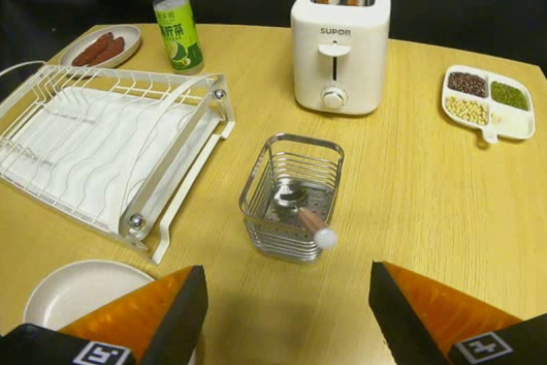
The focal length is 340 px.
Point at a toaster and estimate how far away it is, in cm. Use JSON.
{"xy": [342, 33], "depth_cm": 36.4}
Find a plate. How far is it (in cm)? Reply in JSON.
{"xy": [89, 281], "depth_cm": 27.7}
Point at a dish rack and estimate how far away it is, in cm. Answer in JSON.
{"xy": [98, 140], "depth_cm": 44.1}
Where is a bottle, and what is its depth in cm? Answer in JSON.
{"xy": [171, 5], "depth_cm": 46.4}
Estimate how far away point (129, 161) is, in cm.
40.8
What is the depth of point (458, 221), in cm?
32.2
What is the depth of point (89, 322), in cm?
8.2
